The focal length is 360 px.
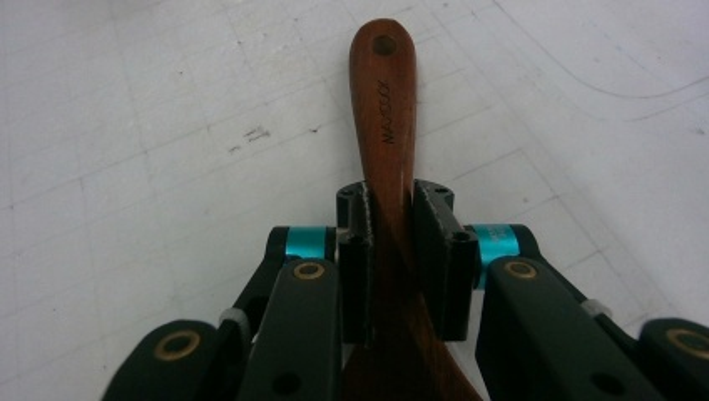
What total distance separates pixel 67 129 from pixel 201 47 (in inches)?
2.39

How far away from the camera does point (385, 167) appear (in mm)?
96

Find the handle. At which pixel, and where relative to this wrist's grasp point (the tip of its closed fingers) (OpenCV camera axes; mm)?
[387, 92], offset (0, -37, -9)

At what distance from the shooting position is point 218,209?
120 mm

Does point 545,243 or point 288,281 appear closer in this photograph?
point 288,281

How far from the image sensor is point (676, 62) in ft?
0.431

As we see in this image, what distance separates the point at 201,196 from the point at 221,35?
75 millimetres

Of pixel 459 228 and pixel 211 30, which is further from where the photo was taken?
pixel 211 30

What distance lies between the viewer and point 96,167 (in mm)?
131

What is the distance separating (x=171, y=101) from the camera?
0.141 metres

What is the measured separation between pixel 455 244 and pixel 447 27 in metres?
0.111

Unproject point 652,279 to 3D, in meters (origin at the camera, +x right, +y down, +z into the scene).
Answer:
(0.084, 0.023, 0.101)

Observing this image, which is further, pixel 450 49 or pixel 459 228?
pixel 450 49

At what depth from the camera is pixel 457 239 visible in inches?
2.83

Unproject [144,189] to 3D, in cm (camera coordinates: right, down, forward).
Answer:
(-7.3, -0.3, 12.6)

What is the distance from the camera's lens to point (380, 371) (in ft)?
0.267

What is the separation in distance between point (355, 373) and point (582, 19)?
0.156 metres

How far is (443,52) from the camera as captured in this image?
5.55 inches
